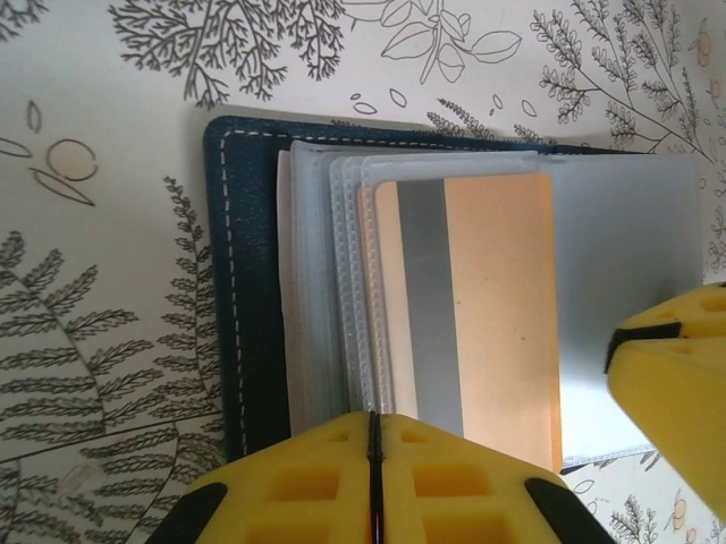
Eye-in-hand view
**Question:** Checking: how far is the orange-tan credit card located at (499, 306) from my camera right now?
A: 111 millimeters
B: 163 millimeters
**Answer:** A: 111 millimeters

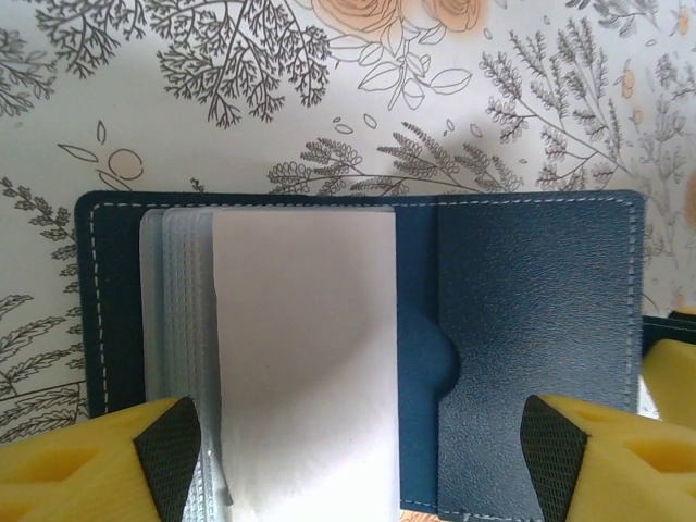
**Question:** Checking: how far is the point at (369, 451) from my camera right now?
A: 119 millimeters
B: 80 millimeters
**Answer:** A: 119 millimeters

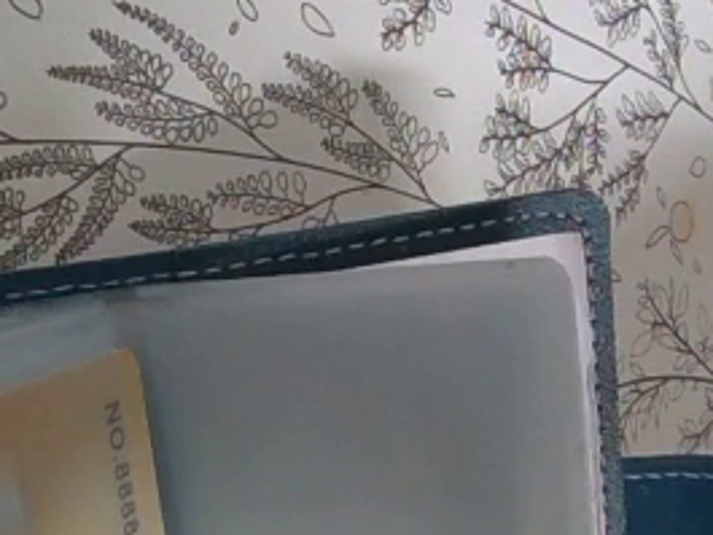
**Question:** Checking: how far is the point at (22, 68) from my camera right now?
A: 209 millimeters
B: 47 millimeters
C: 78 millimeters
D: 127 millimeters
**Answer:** D: 127 millimeters

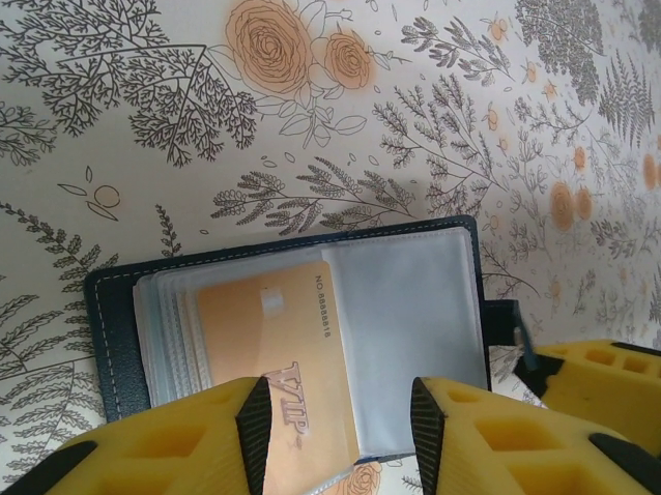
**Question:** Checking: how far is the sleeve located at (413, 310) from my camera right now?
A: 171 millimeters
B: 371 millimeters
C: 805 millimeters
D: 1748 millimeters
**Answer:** A: 171 millimeters

